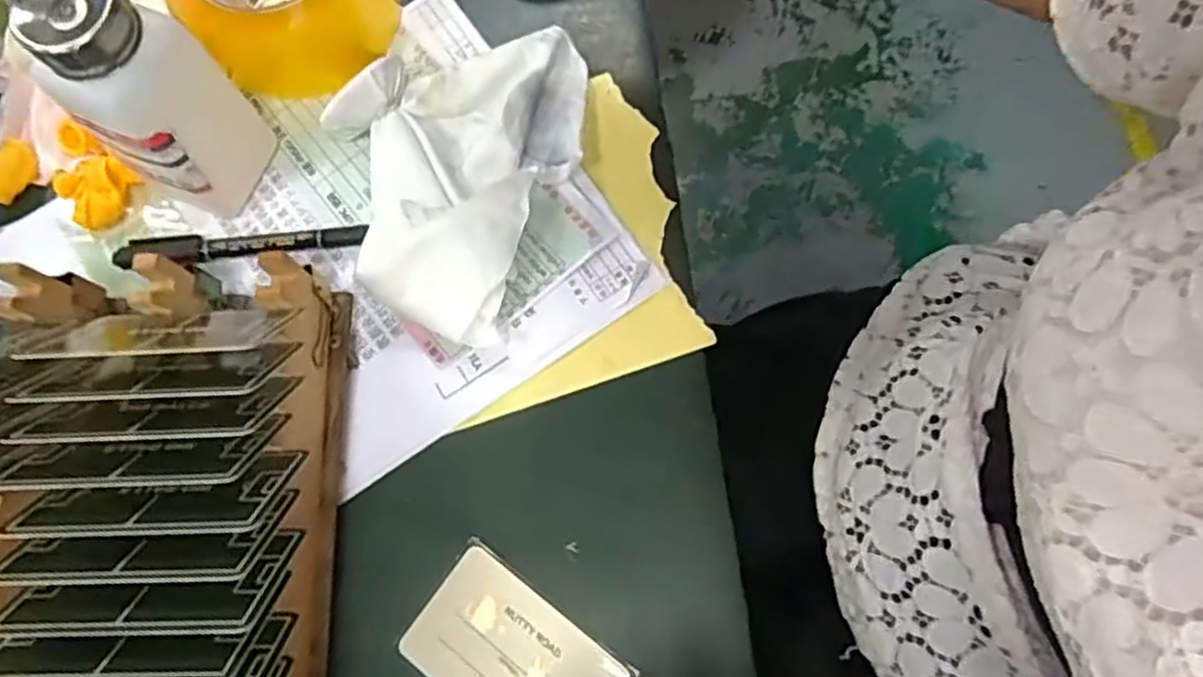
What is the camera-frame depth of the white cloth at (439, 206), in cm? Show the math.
Opposite edges: (481, 55), (481, 346)
True size across the view ≈ 14.2 cm
Size in the image = 346 - 55 = 291 px
Focal length ≈ 730 px
Distance from the camera = focal length × true size / size in the image = 730 × 14.2 / 291 = 35.6 cm
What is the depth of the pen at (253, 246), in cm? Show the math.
Opposite edges: (111, 255), (362, 241)
True size across the view ≈ 12.5 cm
Size in the image = √((362 - 111)² + (255 - 241)²) = 251 px
Distance from the camera = focal length × true size / size in the image = 730 × 12.5 / 251 = 36.4 cm
